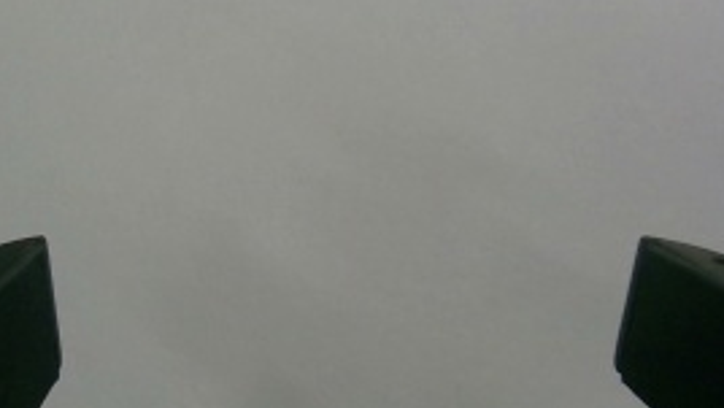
Along the viewing direction, how far away is the surface at 339,263, in centimeters? Digits only. 21
Say how much deeper the surface at 79,309 sits than the surface at 647,393. (in centimeters) Digits only. 10
More than 50 centimetres between the camera and the surface at 603,314? (Y/N) N
Camera distance of the surface at 409,347, in centimeters? Digits only. 19
Between the surface at 214,239 and the surface at 663,387, what's closest to the camera? surface at 663,387
Based on this photo, what's the distance between the surface at 663,387 and the surface at 79,309, in centimeters? Digits only. 17
